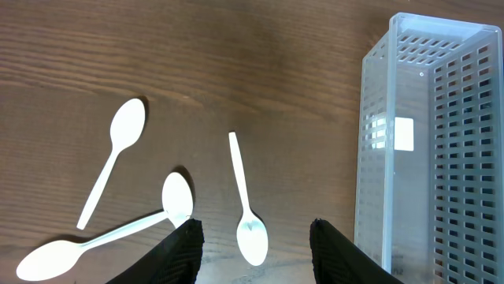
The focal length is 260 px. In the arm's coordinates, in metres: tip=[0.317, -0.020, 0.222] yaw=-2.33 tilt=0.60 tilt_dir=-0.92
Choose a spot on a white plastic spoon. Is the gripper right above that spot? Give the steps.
White plastic spoon: at (250, 231)
Spot straight below the gripper: (233, 194)
Gap right in the picture ≈ 0.023 m
Gap up in the picture ≈ -0.046 m
Picture right, in the arm's axes = (cos(yaw), sin(yaw)) = (cos(-2.33), sin(-2.33)) = (-0.688, -0.725)
Picture up, in the arm's axes = (-sin(yaw), cos(yaw)) = (0.725, -0.688)
Move = gap right · picture right + gap up · picture up = 0.023 · (-0.688, -0.725) + (-0.046) · (0.725, -0.688) = (-0.049, 0.015) m
Goal = tip + move = (0.317, -0.020) + (-0.049, 0.015) = (0.268, -0.005) m
Length of the move = √((-0.049)² + 0.015²) = 0.051 m
Lined up (within 0.02 m)? 0.051 ≥ 0.02, so no
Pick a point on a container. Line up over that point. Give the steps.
Container: at (429, 233)
Spot straight below the gripper: (233, 194)
Gap right in the picture ≈ 0.263 m
Gap up in the picture ≈ -0.052 m
Picture right, in the arm's axes = (cos(yaw), sin(yaw)) = (cos(-2.33), sin(-2.33)) = (-0.688, -0.725)
Picture up, in the arm's axes = (-sin(yaw), cos(yaw)) = (0.725, -0.688)
Move = gap right · picture right + gap up · picture up = 0.263 · (-0.688, -0.725) + (-0.052) · (0.725, -0.688) = (-0.219, -0.155) m
Goal = tip + move = (0.317, -0.020) + (-0.219, -0.155) = (0.098, -0.175) m
Length of the move = √((-0.219)² + (-0.155)²) = 0.268 m
Lined up before the move (within 0.02 m)? 0.268 ≥ 0.02, so no
